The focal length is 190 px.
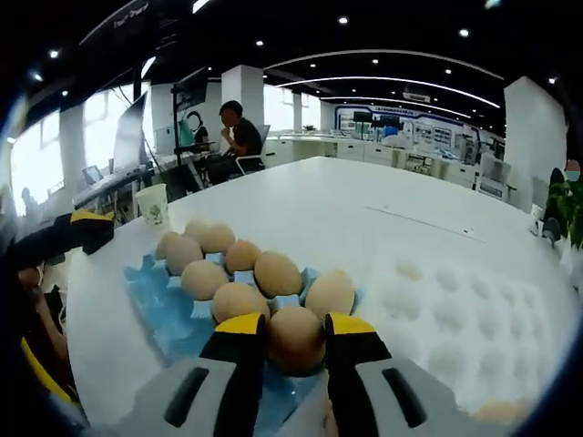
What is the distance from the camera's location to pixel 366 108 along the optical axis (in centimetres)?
555.2

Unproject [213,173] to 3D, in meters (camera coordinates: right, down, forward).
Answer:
(-0.833, -0.536, 1.796)

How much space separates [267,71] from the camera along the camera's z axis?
380.4 cm

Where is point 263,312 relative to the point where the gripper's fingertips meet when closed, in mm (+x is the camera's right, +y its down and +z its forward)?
(-32, 3, -9)

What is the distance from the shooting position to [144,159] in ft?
1.41

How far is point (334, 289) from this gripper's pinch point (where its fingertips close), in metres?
0.02

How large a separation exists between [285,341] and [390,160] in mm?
2570

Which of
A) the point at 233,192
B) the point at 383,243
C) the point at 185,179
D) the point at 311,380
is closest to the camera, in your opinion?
the point at 311,380

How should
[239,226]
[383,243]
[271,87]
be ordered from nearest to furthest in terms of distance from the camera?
[383,243] → [239,226] → [271,87]

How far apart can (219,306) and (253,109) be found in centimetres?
457.9

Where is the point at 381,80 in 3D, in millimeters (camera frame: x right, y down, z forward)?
(2545, -4287, 4028)

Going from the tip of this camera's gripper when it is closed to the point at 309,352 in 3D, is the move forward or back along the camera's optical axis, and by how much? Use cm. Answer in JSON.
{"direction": "back", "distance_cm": 3.3}

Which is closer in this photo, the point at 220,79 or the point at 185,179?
the point at 185,179

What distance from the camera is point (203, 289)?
0.436 feet

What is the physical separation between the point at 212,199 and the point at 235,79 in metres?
4.25

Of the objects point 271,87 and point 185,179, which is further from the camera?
point 271,87

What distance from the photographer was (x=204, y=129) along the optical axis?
6.746 feet

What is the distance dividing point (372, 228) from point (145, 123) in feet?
15.95

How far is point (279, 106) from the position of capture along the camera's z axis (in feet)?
17.07

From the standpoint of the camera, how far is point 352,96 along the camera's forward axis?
209.46 inches

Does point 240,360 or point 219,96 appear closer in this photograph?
point 240,360

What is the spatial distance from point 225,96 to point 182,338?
4.79 metres

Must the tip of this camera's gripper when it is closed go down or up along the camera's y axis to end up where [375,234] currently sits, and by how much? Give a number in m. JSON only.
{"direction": "up", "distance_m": 0.041}

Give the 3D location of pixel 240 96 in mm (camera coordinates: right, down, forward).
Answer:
(-1147, -2758, 3289)

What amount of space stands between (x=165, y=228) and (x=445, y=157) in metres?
3.03

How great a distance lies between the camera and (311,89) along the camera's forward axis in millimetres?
5305

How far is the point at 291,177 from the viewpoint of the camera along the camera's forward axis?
61.4 centimetres
